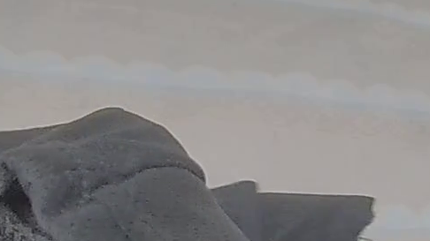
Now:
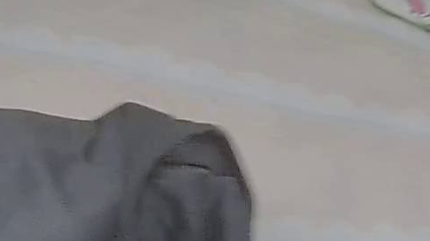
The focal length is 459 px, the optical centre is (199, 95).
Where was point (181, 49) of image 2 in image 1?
[320, 72]
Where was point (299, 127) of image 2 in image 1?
[424, 126]
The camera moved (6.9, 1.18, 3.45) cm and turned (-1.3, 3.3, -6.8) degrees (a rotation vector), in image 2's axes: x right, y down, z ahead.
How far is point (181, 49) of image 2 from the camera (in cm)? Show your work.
Match in image 1: (320, 72)
Lens distortion: small
Corrected for the turn = (320, 72) rotated by (1.3, -3.3, 6.8) degrees = (295, 75)
Disparity in x = 295 - 181 = 114 px
Pixels from centre = 295 - 199 = 96 px
Depth = (focal length * move right - pixels from centre * move ahead) / disparity = (459 * 6.9 - 96 * 3.45) / 114 = (3167.1 - 331.2) / 114 = 2835.9 / 114 = 24.9 cm
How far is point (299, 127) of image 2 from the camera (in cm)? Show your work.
Match in image 1: (424, 126)
Lens distortion: too large to triangulate
Estimated depth ~ 24.8 cm
